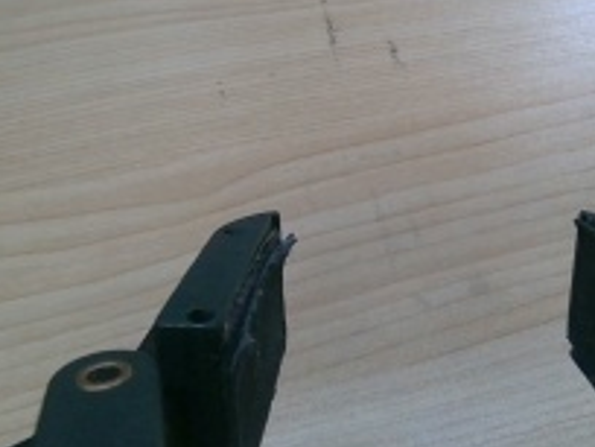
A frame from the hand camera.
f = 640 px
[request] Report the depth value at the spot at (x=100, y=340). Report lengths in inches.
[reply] 7 in
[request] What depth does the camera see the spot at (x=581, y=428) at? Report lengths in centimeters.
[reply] 14 cm
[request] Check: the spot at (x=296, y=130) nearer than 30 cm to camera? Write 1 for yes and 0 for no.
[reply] 1
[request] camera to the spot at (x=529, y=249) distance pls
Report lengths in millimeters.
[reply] 173 mm
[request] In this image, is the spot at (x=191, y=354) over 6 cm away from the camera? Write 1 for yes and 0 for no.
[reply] 1
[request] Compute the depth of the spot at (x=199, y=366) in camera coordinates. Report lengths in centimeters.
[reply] 7 cm
